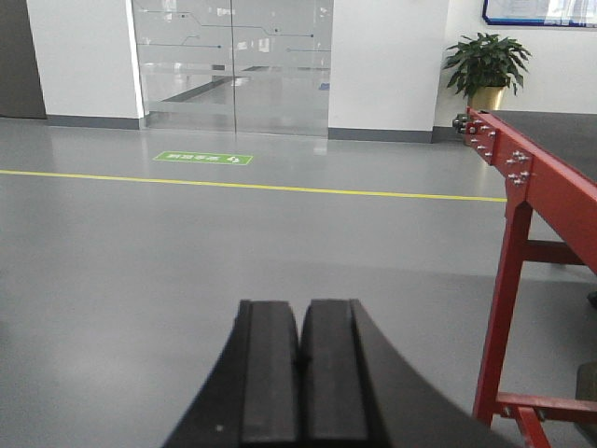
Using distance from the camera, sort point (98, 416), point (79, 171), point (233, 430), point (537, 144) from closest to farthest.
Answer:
1. point (233, 430)
2. point (537, 144)
3. point (98, 416)
4. point (79, 171)

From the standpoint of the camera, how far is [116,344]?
150.7cm

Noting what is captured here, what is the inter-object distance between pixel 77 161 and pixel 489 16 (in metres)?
3.452

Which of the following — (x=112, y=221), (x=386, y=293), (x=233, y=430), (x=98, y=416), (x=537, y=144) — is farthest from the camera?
(x=112, y=221)

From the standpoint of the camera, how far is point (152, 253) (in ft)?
6.820

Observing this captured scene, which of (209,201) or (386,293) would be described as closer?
(386,293)

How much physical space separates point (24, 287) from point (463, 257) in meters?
1.835

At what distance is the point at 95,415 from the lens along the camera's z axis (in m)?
1.241

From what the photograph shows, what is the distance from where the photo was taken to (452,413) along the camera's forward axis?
8.3 cm

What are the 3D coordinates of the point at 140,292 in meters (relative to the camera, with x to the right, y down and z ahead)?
(-0.615, 0.324, 1.790)

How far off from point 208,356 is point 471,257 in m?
1.269

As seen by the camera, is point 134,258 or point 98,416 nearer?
point 98,416

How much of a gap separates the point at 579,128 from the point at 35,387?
1.651 m

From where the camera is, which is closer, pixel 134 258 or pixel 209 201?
pixel 134 258

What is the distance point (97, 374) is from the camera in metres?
1.383

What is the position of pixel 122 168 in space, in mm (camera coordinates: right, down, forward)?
(-1244, -284, 3256)

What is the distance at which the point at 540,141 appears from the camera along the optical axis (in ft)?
3.462

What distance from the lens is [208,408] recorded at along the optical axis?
0.083 metres

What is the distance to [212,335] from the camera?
155.6 cm

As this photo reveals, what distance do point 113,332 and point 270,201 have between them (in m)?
1.319

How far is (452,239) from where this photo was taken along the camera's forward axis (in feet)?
7.470

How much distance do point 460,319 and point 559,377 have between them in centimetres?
34.9

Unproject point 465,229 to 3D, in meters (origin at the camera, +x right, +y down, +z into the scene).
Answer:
(0.853, 0.104, 2.384)
